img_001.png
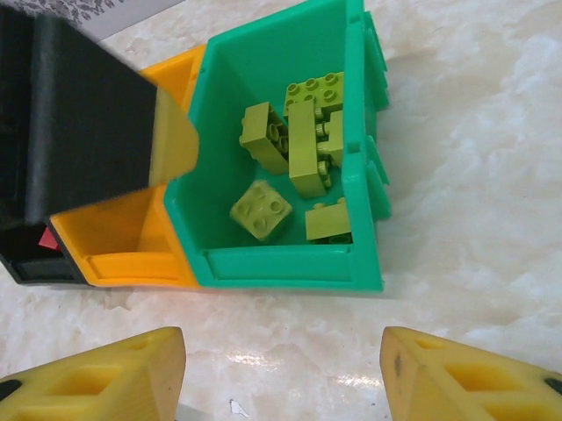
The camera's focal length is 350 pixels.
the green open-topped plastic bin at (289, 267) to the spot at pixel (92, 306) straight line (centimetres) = 23.3
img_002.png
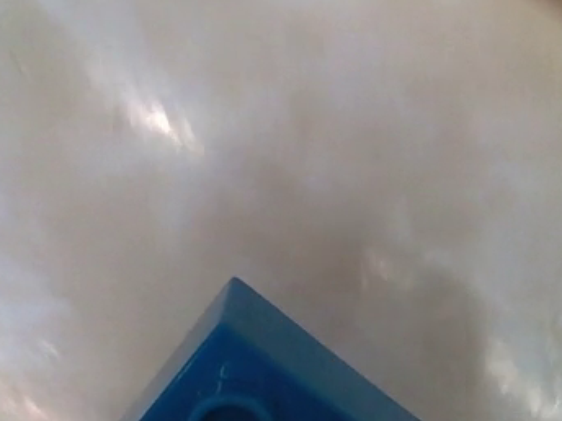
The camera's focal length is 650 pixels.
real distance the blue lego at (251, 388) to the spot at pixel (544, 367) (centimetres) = 6.9
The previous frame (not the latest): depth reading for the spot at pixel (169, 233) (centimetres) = 22.0
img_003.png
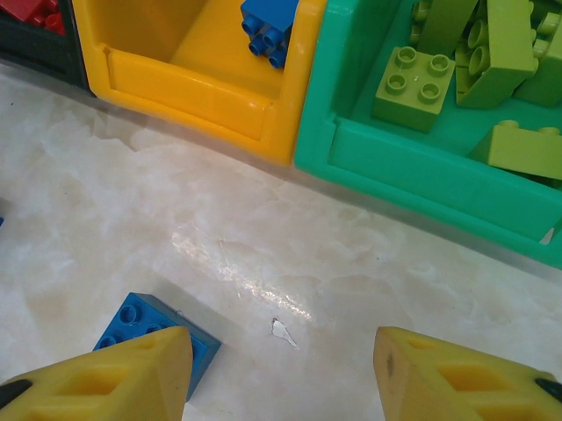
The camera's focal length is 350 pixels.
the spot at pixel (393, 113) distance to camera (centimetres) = 17.5
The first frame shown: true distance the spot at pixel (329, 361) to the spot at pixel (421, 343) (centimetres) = 13.8
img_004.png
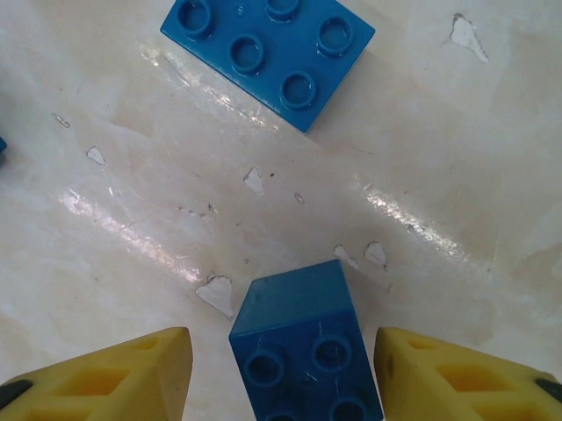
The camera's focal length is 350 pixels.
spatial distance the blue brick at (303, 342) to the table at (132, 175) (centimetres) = 8.0
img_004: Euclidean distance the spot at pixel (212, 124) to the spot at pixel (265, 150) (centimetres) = 1.9
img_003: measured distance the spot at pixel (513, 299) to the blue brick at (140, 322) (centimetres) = 17.1
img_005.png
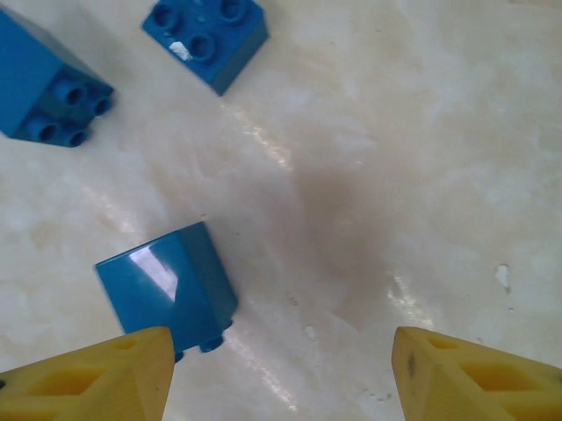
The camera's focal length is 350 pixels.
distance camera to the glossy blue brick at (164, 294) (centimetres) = 11.4
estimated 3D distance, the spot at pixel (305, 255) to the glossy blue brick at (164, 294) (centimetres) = 5.7
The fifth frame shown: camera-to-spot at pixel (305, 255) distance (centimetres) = 14.2
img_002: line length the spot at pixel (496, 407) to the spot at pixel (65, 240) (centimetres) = 8.3
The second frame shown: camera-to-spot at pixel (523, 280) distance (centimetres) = 11.4
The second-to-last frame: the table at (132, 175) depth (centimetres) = 11.8
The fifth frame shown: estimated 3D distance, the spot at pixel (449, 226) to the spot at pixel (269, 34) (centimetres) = 10.4
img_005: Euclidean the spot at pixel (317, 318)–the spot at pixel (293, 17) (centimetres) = 12.1
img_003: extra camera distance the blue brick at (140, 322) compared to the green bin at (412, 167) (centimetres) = 2.2
